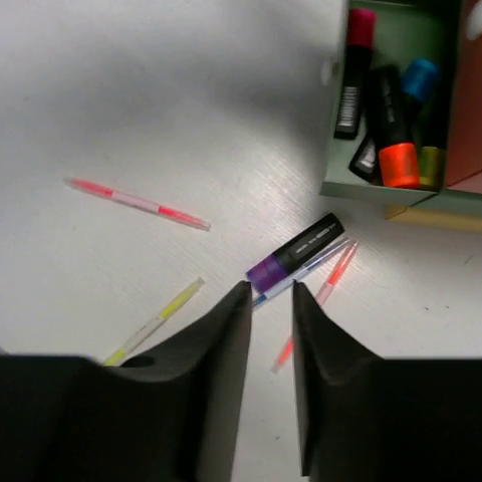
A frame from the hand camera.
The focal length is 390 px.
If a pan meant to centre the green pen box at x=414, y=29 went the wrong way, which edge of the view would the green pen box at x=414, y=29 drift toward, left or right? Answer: Right.
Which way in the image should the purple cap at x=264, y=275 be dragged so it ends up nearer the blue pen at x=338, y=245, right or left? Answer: Right.
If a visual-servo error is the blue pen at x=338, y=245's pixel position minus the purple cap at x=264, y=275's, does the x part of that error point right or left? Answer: Right.
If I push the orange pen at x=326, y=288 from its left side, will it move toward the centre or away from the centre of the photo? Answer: Away from the centre.
